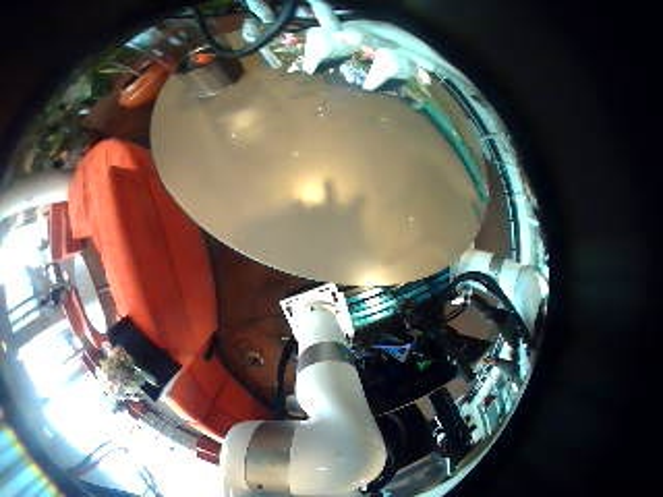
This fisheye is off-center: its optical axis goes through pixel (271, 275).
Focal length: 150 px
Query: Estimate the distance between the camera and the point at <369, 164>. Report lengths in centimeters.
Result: 18.4 cm
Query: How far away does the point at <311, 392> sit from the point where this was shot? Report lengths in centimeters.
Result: 15.2 cm
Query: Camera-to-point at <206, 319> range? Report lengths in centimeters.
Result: 102.7 cm
